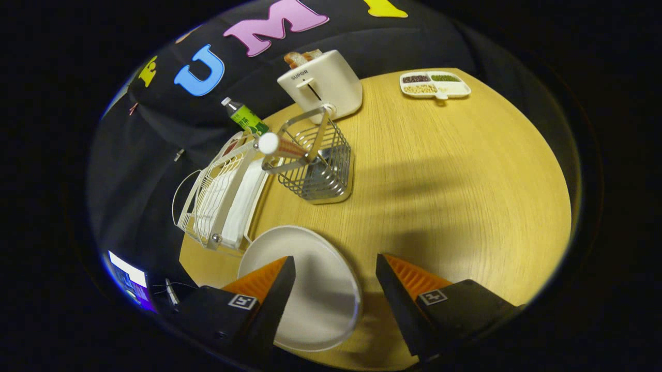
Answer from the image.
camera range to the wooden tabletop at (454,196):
0.153 m
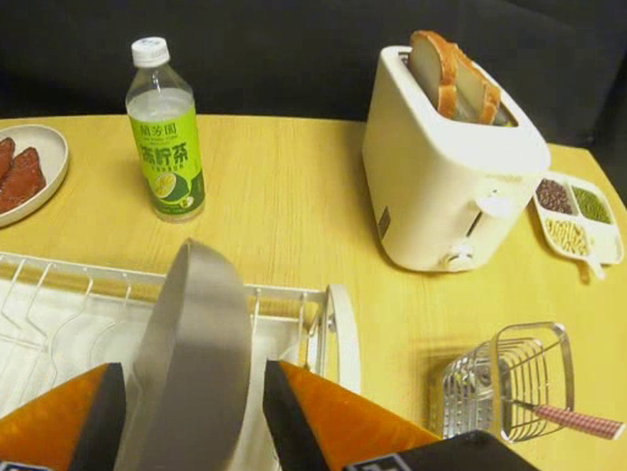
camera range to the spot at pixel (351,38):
0.509 m
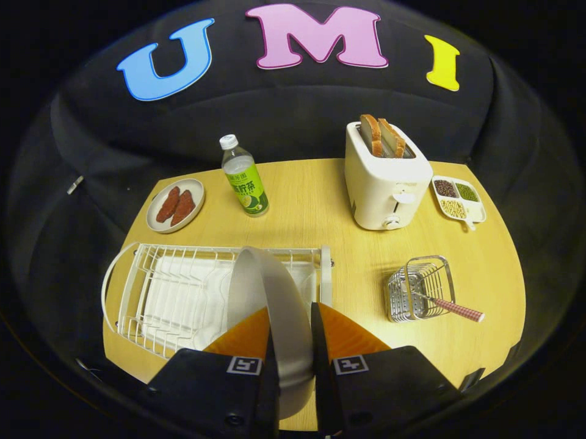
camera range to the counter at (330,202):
0.457 m
